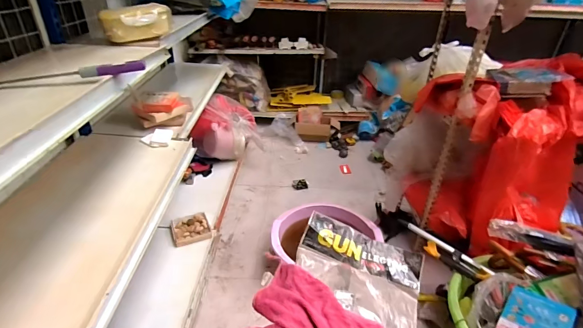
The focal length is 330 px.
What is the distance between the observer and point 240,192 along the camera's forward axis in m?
1.681

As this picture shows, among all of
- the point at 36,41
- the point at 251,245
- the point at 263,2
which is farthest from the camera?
the point at 263,2

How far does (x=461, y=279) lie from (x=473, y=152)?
0.432 m

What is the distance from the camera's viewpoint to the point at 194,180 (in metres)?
1.591

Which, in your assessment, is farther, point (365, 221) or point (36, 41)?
point (365, 221)

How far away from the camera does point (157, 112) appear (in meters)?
1.103

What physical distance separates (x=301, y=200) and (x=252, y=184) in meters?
0.281

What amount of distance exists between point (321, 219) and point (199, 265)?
2.420 feet

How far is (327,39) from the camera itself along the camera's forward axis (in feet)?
7.685

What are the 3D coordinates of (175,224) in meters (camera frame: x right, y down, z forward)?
(-0.456, 0.236, 1.284)

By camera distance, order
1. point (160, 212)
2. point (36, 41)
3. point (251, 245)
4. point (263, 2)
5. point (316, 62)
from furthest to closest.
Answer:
point (316, 62) → point (263, 2) → point (251, 245) → point (36, 41) → point (160, 212)

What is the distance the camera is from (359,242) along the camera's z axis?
55.8 centimetres

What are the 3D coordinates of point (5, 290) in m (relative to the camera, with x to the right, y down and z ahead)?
(-0.498, 0.220, 0.568)

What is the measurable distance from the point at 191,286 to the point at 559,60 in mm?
1368

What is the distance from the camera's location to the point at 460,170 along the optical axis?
119.0 centimetres

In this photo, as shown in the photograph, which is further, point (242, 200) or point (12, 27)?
point (242, 200)

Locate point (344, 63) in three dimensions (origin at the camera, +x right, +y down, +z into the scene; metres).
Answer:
(0.399, -0.753, 2.451)

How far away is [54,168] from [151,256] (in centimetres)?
43.1

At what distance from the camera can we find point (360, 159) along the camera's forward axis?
1998 millimetres

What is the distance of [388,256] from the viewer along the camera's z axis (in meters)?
0.549

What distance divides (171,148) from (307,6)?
1368 mm

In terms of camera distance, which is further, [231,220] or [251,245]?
[231,220]

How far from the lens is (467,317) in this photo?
3.092 feet
